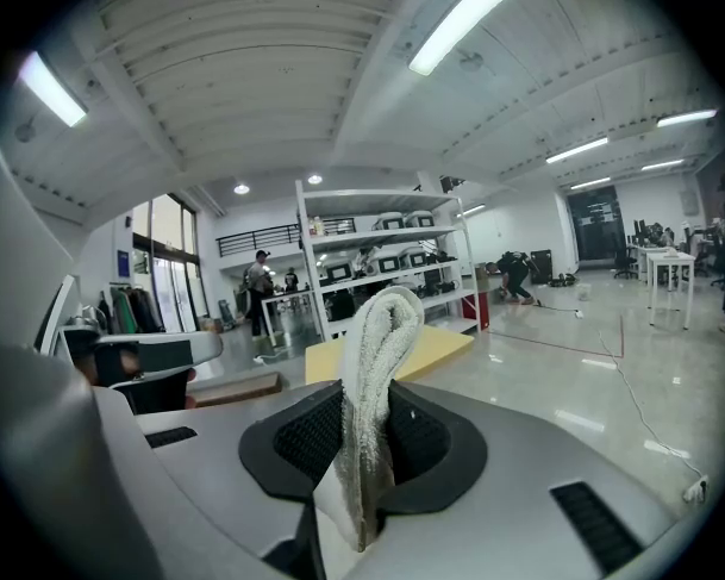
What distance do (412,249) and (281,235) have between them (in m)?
6.523

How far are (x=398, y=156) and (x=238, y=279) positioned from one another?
288.21 inches

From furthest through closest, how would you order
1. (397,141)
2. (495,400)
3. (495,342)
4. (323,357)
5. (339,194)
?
(397,141), (495,342), (339,194), (495,400), (323,357)

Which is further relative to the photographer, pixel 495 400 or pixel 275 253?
pixel 275 253

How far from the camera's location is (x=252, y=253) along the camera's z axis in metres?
6.590

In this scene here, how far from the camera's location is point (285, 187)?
5906 mm

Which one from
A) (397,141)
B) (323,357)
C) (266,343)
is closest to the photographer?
(323,357)

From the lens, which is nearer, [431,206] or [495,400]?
[495,400]

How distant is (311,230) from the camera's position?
4.787 ft

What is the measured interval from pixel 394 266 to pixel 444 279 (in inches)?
48.47

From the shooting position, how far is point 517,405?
871 millimetres

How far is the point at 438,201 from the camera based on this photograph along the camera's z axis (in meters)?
2.112

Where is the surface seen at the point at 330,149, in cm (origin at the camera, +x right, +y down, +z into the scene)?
(-42.4, -183.1, 198.6)

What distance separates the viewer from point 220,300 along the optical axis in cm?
585.2

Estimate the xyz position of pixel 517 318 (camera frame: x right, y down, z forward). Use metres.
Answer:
(2.328, 0.422, 2.180)

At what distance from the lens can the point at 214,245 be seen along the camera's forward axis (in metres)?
5.956

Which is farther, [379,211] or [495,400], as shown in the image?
[379,211]

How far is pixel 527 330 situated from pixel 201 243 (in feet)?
29.687

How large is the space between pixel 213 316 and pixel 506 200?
1015.2 cm

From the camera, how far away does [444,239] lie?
245.9cm

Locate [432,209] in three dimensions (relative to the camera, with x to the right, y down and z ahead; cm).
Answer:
(102.2, -119.0, 240.5)

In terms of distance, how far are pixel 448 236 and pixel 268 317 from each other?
9.561ft

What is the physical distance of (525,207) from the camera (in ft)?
11.410
